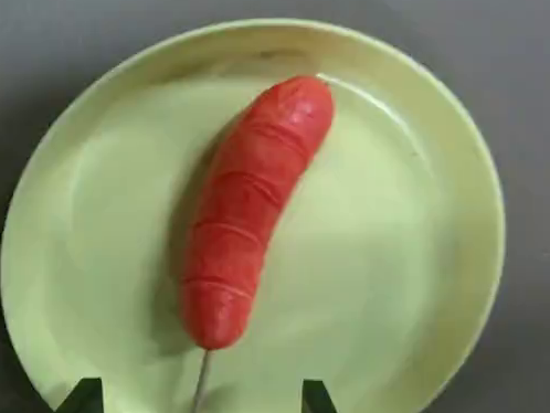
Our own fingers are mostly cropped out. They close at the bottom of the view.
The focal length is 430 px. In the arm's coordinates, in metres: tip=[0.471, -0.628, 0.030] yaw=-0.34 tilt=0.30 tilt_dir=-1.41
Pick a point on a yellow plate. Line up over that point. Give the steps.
Yellow plate: pixel (381, 276)
Where the gripper would land: (200, 358)
Error right in the image ≈ 0.079 m
Error up in the image ≈ 0.028 m
Image right, in the arm's axes = (cos(yaw), sin(yaw)) = (cos(-0.34), sin(-0.34)) = (0.943, -0.333)
Image up, in the arm's axes = (-sin(yaw), cos(yaw)) = (0.333, 0.943)
Move = error right × image right + error up × image up = 0.079 × (0.943, -0.333) + 0.028 × (0.333, 0.943) = (0.084, 0.000) m
New position = tip + move = (0.471, -0.628) + (0.084, 0.000) = (0.555, -0.628) m
Length of the move = √(0.084² + 0.000²) = 0.084 m
Lined up before the move (within 0.02 m)? 0.084 ≥ 0.02, so no
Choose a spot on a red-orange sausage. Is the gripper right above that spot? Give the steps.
Red-orange sausage: pixel (263, 157)
Where the gripper would land: (200, 358)
Error right in the image ≈ 0.024 m
Error up in the image ≈ 0.083 m
Image right, in the arm's axes = (cos(yaw), sin(yaw)) = (cos(-0.34), sin(-0.34)) = (0.943, -0.333)
Image up, in the arm's axes = (-sin(yaw), cos(yaw)) = (0.333, 0.943)
Move = error right × image right + error up × image up = 0.024 × (0.943, -0.333) + 0.083 × (0.333, 0.943) = (0.050, 0.070) m
New position = tip + move = (0.471, -0.628) + (0.050, 0.070) = (0.521, -0.558) m
Length of the move = √(0.050² + 0.070²) = 0.086 m
Lined up (within 0.02 m)? 0.086 ≥ 0.02, so no
